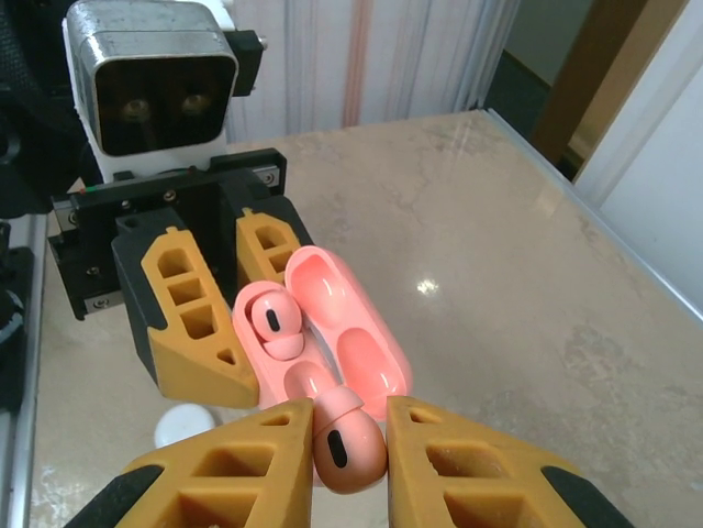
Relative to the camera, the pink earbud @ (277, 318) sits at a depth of 13.1 centimetres.
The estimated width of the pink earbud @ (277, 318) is 1.4 centimetres.
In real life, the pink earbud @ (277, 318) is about 2.1 centimetres long.
